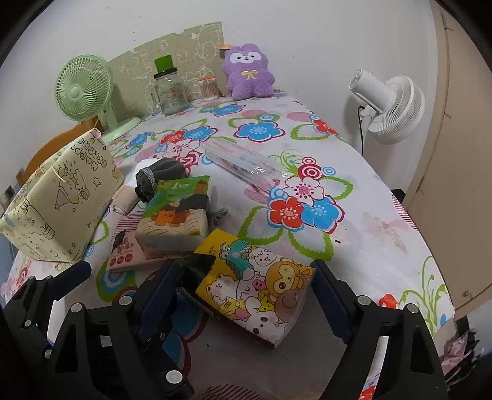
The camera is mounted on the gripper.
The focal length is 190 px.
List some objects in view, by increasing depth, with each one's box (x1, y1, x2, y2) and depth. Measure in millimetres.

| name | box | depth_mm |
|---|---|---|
| dark gray cloth pouch | [135, 158, 187, 202] | 172 |
| clear plastic package | [201, 138, 288, 190] | 195 |
| purple plush toy | [222, 44, 275, 100] | 420 |
| glass jar | [151, 67, 188, 115] | 434 |

